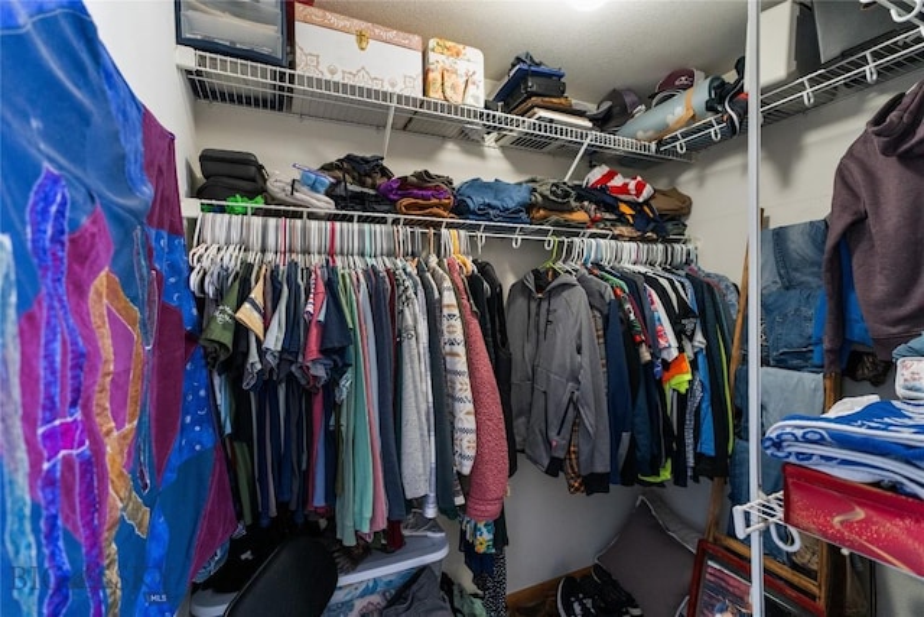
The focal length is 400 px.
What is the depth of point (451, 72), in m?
1.52
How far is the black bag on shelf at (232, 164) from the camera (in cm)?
126.0
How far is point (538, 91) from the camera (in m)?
1.66
